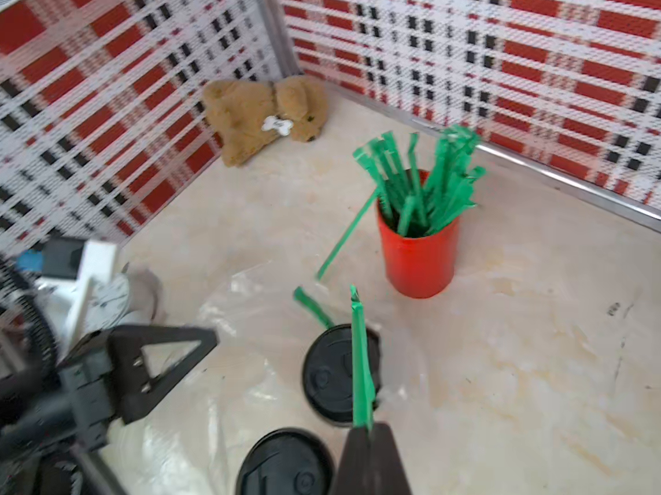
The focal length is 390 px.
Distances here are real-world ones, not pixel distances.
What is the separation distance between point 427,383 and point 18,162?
26.44 inches

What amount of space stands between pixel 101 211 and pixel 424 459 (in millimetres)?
677

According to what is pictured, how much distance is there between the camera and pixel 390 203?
0.499 metres

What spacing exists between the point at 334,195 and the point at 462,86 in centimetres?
29.3

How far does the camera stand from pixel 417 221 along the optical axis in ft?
1.602

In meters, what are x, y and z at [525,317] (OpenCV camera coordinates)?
(0.275, 0.091, 0.528)

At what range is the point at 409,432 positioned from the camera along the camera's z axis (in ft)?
1.614

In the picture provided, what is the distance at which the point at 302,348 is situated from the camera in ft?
1.900

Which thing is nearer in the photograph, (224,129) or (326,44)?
(224,129)

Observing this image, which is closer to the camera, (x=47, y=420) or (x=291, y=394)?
(x=47, y=420)

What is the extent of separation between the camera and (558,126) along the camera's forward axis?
60.9cm

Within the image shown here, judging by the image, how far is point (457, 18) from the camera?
0.584 m

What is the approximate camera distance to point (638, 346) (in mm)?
479

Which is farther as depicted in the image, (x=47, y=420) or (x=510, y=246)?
(x=510, y=246)

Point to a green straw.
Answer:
[359,363]

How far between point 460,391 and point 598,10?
1.581 ft

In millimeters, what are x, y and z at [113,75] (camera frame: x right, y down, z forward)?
(-355, -266, 662)

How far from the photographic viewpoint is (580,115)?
1.860 feet
